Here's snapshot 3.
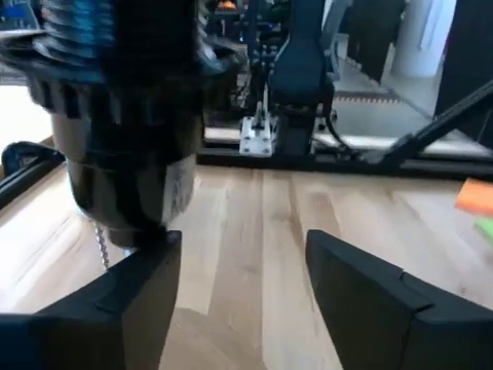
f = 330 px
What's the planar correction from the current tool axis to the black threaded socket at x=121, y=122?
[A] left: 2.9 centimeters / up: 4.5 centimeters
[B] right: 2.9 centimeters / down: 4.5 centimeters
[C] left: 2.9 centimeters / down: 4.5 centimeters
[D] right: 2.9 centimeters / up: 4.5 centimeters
[A]
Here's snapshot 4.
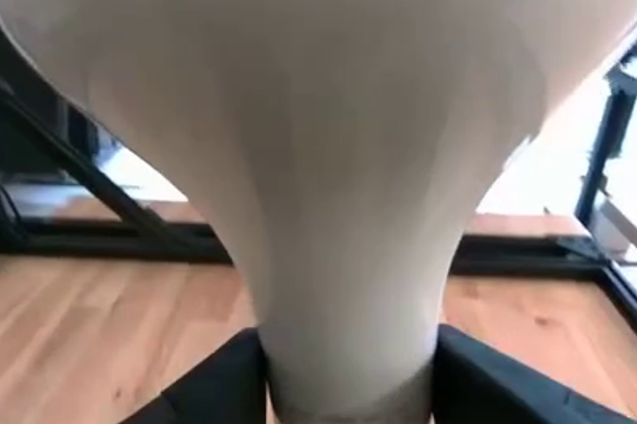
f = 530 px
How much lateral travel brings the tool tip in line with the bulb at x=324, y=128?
left: 0.8 centimeters
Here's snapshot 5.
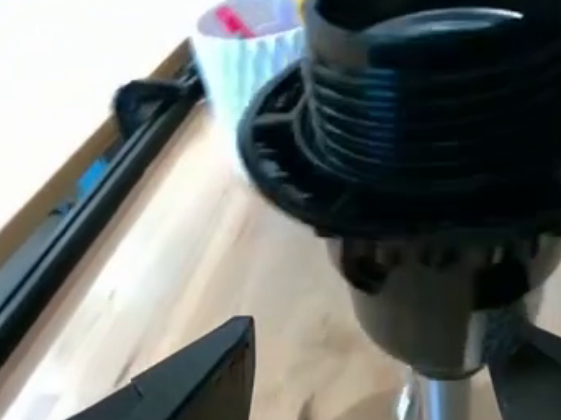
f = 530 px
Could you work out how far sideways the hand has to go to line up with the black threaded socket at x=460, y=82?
right: 0.6 centimeters
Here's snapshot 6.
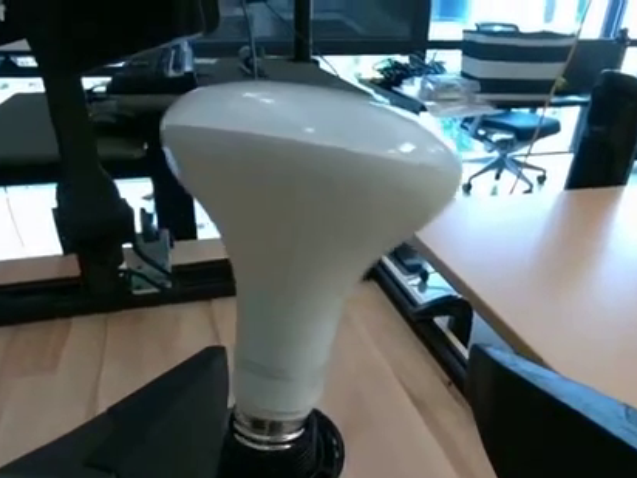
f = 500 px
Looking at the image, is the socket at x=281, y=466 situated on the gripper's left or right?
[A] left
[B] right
[A]
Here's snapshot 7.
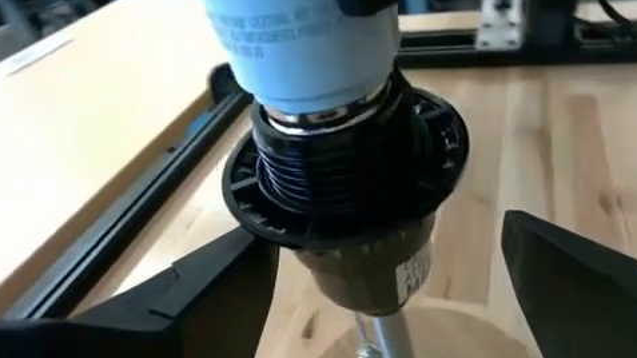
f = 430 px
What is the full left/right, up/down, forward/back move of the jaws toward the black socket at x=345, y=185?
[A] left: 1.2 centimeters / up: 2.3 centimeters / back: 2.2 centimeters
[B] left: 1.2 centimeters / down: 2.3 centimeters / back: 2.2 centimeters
[A]
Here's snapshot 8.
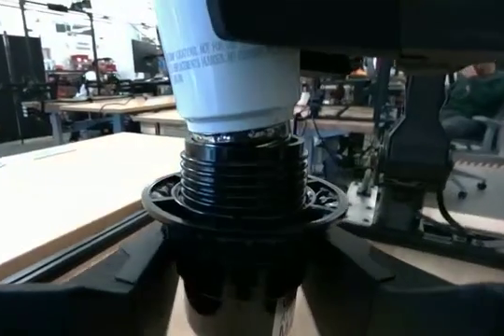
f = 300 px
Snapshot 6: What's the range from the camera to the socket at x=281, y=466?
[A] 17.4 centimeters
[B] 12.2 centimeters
[A]
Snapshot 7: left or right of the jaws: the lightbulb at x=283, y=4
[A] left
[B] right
[A]
